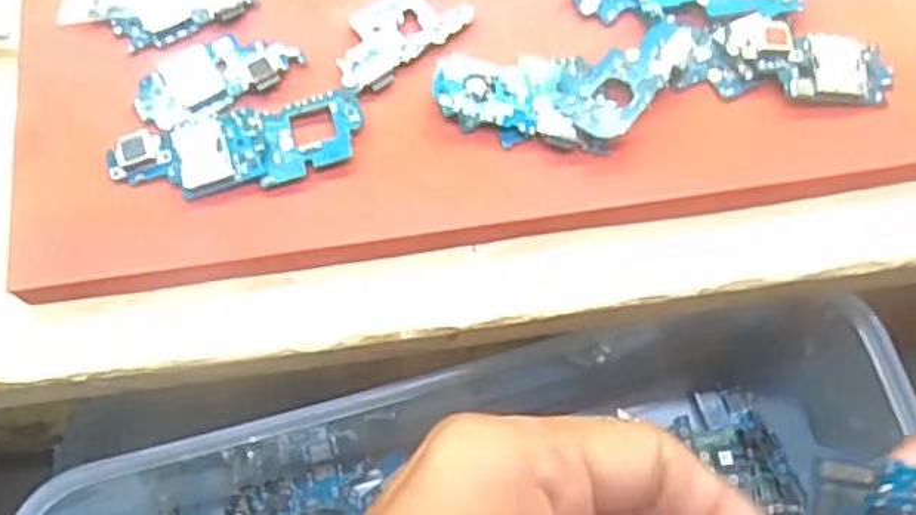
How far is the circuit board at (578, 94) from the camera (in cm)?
20.9
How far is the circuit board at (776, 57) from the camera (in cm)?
21.1
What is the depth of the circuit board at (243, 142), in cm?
20.6
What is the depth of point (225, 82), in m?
0.212
